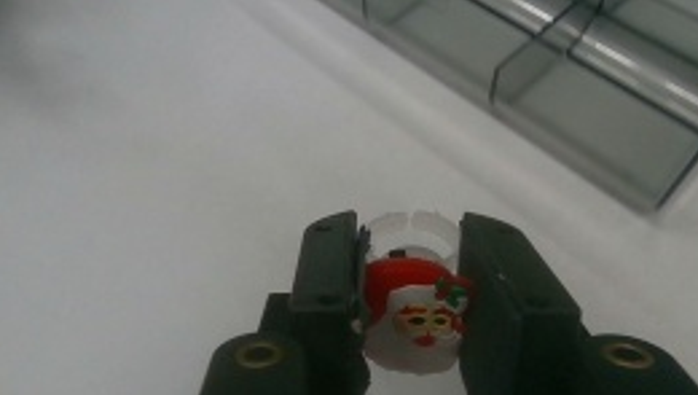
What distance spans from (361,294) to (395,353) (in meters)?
0.013

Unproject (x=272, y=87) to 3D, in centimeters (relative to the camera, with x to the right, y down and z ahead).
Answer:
(-2.8, -4.1, 22.0)

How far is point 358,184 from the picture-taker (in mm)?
194

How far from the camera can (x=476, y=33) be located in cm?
22.2

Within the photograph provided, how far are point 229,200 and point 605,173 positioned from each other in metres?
0.120

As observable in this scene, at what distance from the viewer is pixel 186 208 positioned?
0.193 metres

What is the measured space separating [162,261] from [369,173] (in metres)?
0.072

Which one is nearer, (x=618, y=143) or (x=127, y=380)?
(x=127, y=380)

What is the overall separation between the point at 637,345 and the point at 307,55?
0.180 metres

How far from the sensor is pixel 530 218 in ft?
0.598

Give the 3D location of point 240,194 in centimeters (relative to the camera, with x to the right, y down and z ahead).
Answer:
(-3.6, -0.1, 19.4)

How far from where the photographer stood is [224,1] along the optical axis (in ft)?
0.812

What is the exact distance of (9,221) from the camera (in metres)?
0.194

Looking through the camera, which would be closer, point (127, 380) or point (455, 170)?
point (127, 380)

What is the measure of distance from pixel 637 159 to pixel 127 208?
0.546 ft

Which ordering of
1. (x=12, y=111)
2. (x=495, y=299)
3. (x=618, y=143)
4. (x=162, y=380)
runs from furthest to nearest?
(x=12, y=111) → (x=618, y=143) → (x=162, y=380) → (x=495, y=299)

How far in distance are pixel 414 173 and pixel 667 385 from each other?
0.135 m

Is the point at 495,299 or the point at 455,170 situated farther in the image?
the point at 455,170

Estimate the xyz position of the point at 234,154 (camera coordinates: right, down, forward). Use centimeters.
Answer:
(-3.9, -1.5, 20.4)

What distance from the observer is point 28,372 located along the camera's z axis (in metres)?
0.165

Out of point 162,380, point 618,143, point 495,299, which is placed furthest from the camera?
point 618,143

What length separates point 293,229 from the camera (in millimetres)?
186

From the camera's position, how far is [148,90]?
22.3cm
